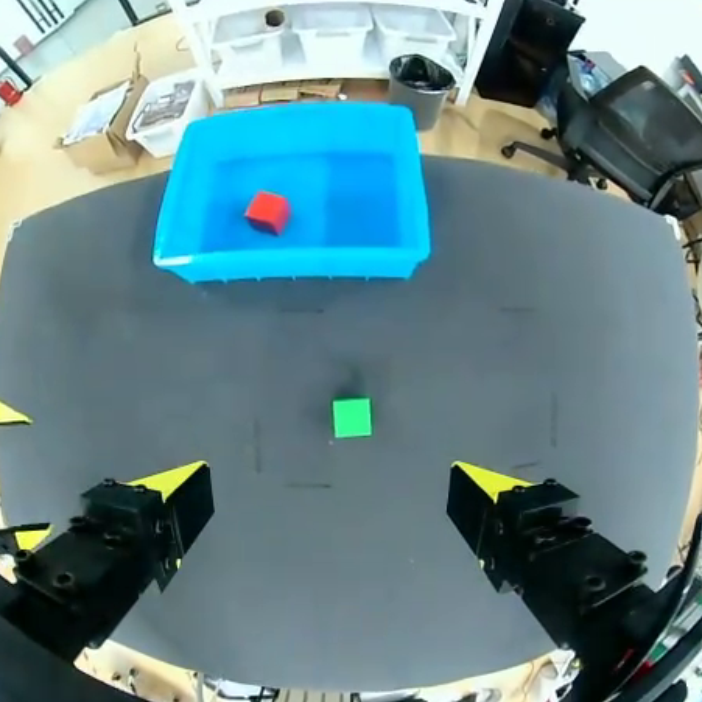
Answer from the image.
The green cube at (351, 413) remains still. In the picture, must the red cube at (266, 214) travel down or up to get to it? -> Down
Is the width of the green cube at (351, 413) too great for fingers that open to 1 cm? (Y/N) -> Y
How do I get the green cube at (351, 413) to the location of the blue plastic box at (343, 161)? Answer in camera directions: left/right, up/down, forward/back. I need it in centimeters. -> Left by 0.6 cm, then up by 25.1 cm, then forward by 5.0 cm
